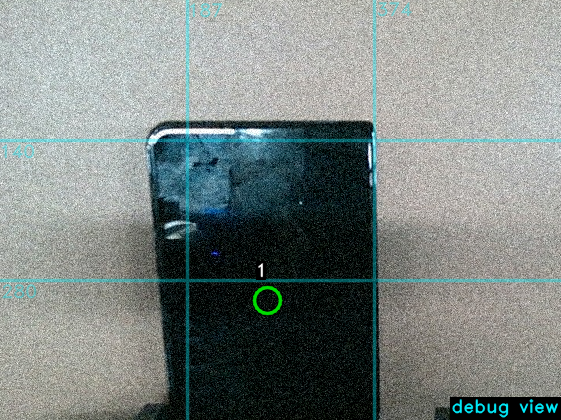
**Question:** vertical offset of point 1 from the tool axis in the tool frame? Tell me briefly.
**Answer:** A correction of 0.048 metres up.

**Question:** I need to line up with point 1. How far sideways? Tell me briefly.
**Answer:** 0.009 metres left to line up with point 1.

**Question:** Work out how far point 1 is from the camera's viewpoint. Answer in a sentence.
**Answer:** It's about 0.136 metres away.

